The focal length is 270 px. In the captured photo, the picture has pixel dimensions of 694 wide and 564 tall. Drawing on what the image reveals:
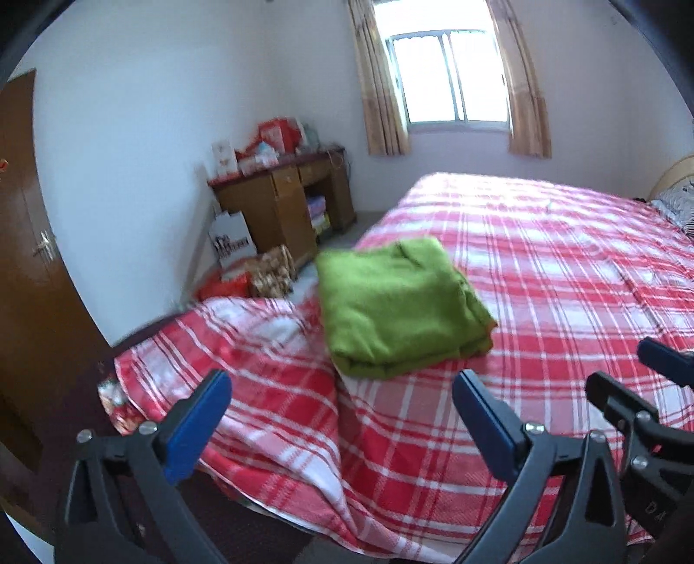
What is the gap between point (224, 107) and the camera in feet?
5.211

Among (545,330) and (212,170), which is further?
(212,170)

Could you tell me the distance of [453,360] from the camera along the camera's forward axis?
0.921ft

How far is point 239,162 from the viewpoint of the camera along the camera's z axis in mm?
1667

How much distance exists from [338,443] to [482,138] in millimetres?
2395

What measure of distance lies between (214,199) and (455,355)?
194.5 centimetres

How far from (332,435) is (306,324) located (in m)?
0.187

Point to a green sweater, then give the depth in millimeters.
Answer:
(399, 308), 307 millimeters

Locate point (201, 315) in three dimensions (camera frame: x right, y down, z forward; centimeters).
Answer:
(-24.8, 3.6, 43.4)

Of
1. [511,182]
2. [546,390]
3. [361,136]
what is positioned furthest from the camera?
[361,136]

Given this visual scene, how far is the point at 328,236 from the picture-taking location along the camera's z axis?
90.17 inches

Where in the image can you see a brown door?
(31, 260)

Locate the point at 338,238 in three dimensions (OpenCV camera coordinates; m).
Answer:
(0.000, -0.501, 2.292)

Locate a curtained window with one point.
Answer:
(451,78)

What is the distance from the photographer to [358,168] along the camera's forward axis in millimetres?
2313

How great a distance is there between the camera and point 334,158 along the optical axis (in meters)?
2.086

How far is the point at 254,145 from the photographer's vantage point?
1.867m

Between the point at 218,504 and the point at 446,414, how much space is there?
0.245 m

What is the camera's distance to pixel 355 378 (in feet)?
0.930

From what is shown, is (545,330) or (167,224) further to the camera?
(167,224)

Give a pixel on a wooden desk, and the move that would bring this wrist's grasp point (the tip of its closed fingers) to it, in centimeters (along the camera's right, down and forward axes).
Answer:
[282,204], offset (-35.7, -61.7, 147.6)
